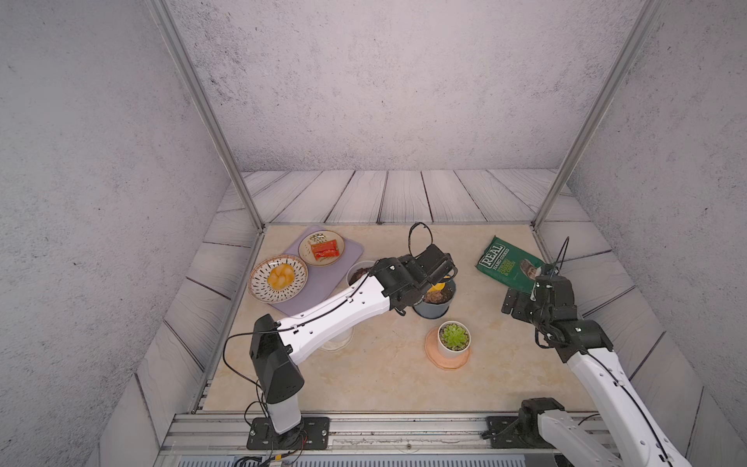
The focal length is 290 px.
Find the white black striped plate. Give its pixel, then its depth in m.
(260, 288), 1.020 m
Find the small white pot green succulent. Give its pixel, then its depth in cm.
(454, 336), 79.9 cm
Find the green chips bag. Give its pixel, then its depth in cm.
(511, 266), 105.1 cm
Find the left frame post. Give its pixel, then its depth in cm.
(250, 204), 116.4 cm
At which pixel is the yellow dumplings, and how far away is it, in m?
(280, 276), 1.021 m
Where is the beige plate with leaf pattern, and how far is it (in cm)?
(307, 256), 111.7 cm
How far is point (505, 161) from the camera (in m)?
1.05
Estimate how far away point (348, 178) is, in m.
1.10
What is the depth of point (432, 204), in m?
1.20
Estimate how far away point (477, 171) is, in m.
1.08
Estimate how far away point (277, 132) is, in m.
0.97
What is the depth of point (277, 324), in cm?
45.7
